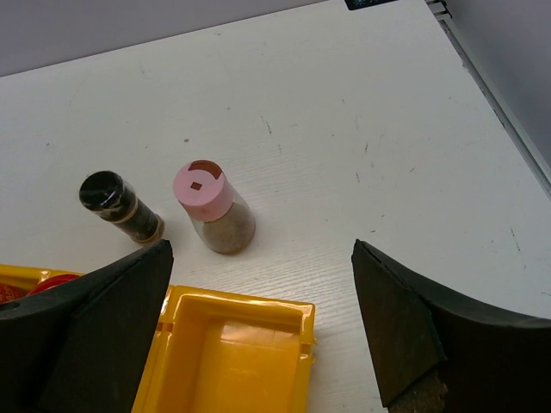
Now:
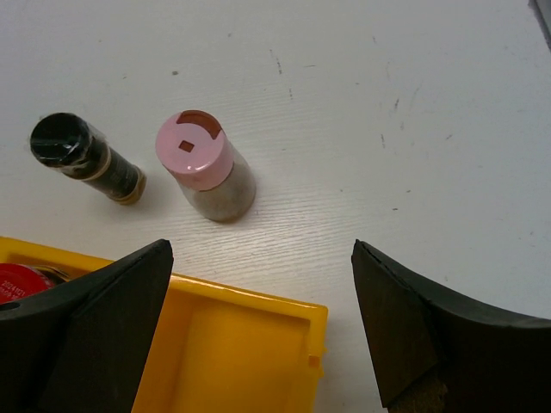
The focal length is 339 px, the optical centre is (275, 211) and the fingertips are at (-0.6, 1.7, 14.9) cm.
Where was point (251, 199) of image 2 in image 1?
[252, 233]
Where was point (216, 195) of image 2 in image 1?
[222, 230]
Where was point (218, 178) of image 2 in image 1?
[221, 210]
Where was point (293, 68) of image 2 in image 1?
[280, 128]
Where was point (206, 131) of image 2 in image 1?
[210, 174]
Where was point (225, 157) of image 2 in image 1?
[225, 193]
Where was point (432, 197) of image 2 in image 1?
[403, 219]
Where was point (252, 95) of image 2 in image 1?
[248, 151]
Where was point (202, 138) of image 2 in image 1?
[208, 179]
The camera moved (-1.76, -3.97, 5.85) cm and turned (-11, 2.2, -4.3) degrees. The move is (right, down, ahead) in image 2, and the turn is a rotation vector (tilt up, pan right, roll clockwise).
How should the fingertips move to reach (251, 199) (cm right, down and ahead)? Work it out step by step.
Match in image 1: (252, 233)
Lens distortion: small
Without the rotation = (252, 233) rotated by (11, -2.2, 4.3) degrees = (240, 165)
Parallax in y = 165 - 199 = -34 px
Pixels from centre = 165 - 211 = -46 px
Depth = (focal length · move down - pixels from centre · move ahead) / parallax = (339 · (-3.97) - (-46) · 5.85) / (-34) = (-1345.83 - (-269.1)) / (-34) = -1076.73 / (-34) = 31.7 cm
Right of the camera = (x - centre x) · depth / focal length = (251 - 275) · 31.7 / 339 = -2.2 cm
Down from the camera = (y - centre y) · depth / focal length = (199 - 211) · 31.7 / 339 = -1.1 cm
Offset = (right, down, depth) - fingertips = (-2.2, -1.1, 31.7) - (-0.6, 1.7, 14.9) = (-1.6, -2.8, 16.8) cm
Between the fingers? no
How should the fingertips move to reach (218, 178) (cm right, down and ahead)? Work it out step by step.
Match in image 1: (221, 210)
Lens distortion: small
Without the rotation = (221, 210) rotated by (11, -2.2, 4.3) degrees = (209, 139)
Parallax in y = 139 - 178 = -39 px
Pixels from centre = 139 - 211 = -72 px
Depth = (focal length · move down - pixels from centre · move ahead) / parallax = (339 · (-3.97) - (-72) · 5.85) / (-39) = (-1345.83 - (-421.2)) / (-39) = -924.63 / (-39) = 23.7 cm
Right of the camera = (x - centre x) · depth / focal length = (218 - 275) · 23.7 / 339 = -4.0 cm
Down from the camera = (y - centre y) · depth / focal length = (178 - 211) · 23.7 / 339 = -2.3 cm
Offset = (right, down, depth) - fingertips = (-4.0, -2.3, 23.7) - (-0.6, 1.7, 14.9) = (-3.4, -4.0, 8.8) cm
Between the fingers? no
